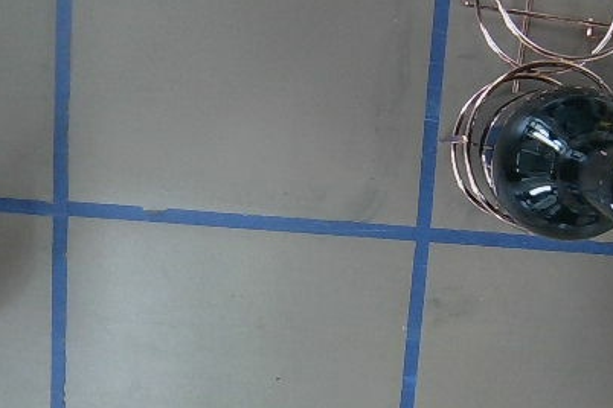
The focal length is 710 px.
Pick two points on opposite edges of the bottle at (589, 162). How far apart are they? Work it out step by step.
Actual size ≈ 6.7 cm
Edge pixels: (589, 89), (589, 236)
Size in the image = 236 - 89 = 147 px
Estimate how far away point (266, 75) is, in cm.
46.4
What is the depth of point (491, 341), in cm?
49.8
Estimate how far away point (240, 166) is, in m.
0.473
